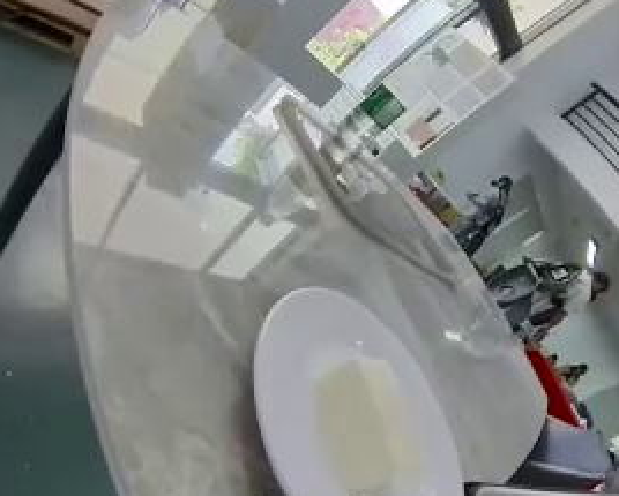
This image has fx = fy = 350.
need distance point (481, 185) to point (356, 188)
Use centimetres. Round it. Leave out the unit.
567
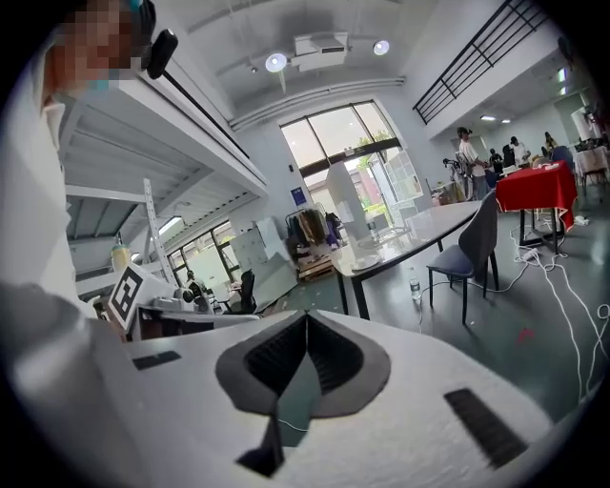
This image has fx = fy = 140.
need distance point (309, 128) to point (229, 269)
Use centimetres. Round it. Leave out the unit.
529
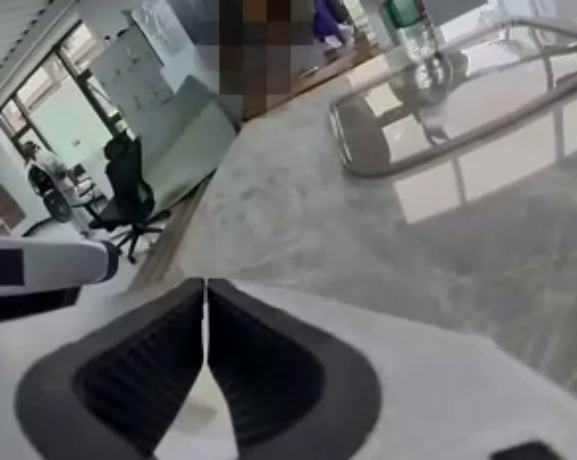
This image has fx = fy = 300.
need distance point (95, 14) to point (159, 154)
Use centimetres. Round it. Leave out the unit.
197
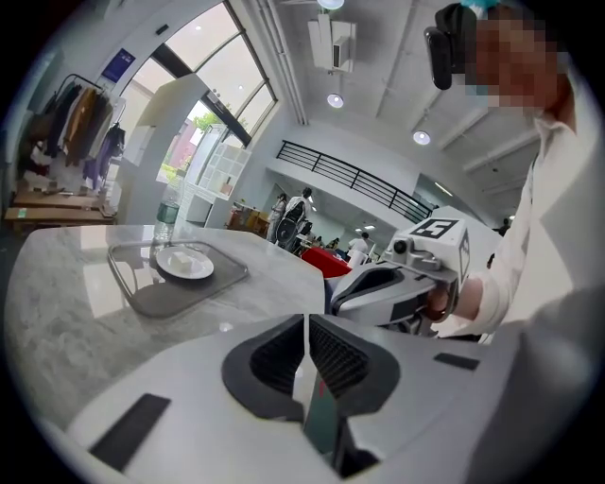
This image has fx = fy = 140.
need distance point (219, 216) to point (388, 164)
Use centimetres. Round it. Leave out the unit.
569
